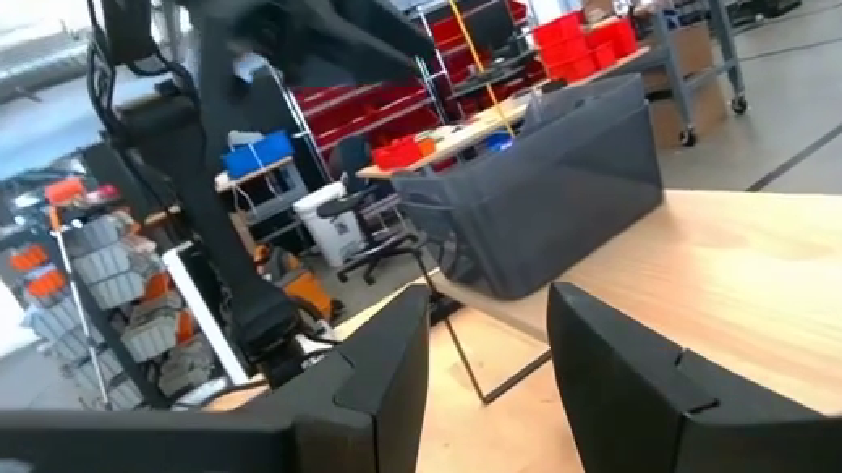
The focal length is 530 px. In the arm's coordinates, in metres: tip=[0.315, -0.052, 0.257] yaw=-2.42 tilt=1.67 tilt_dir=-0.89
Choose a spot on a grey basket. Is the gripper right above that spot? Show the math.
Grey basket: at (548, 187)
Where the gripper would land: below the image
Offset right in the image ~ 0.049 m
Offset up in the image ~ 0.263 m
Image right, in the arm's axes = (cos(yaw), sin(yaw)) = (cos(-2.42), sin(-2.42)) = (-0.751, -0.661)
Image up, in the arm's axes = (-sin(yaw), cos(yaw)) = (0.661, -0.751)
Move = offset right * image right + offset up * image up = 0.049 * (-0.751, -0.661) + 0.263 * (0.661, -0.751) = (0.137, -0.230) m
Goal = tip + move = (0.315, -0.052) + (0.137, -0.230) = (0.452, -0.282) m
Distance to move = sqrt(0.137**2 + (-0.230)**2) = 0.268 m
Lined up (within 0.02 m)? 0.268 >= 0.02, so no
